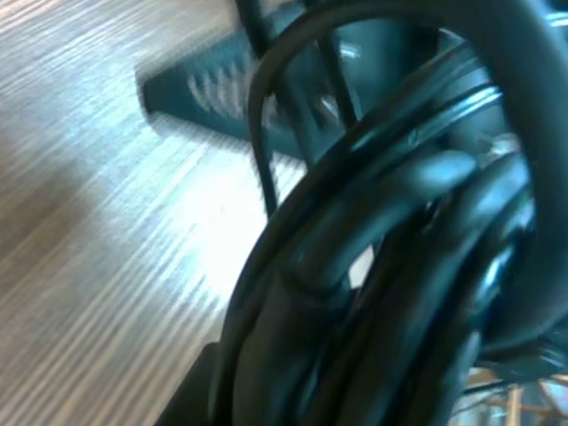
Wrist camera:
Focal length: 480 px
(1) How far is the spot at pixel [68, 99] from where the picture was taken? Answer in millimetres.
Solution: 246 millimetres
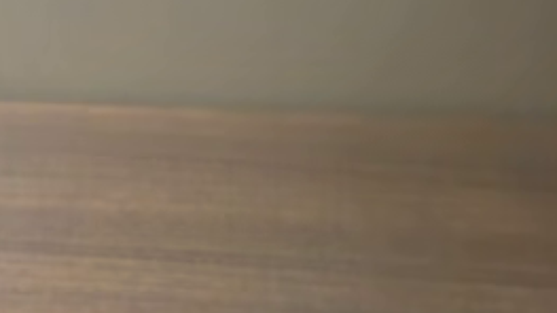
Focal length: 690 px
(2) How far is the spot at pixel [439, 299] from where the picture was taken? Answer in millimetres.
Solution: 406 millimetres
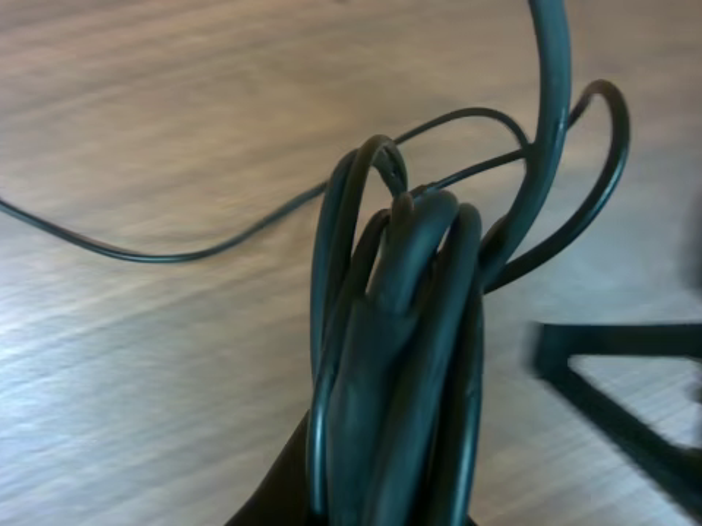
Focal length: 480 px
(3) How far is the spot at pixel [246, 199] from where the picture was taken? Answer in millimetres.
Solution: 236 millimetres
